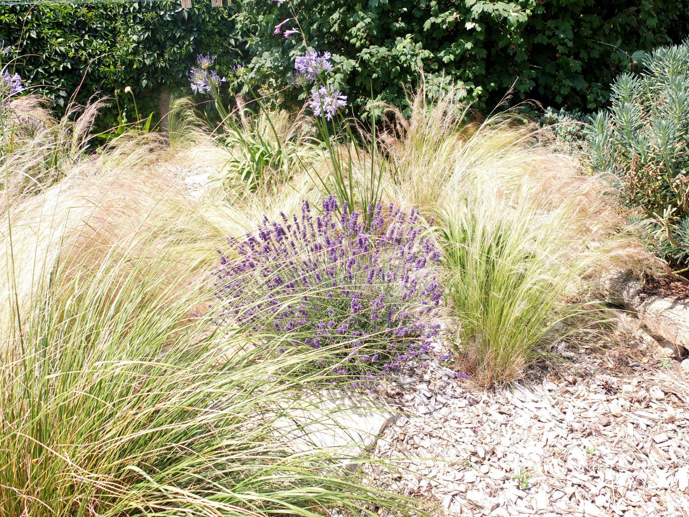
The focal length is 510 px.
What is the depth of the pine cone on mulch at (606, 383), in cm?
240.6
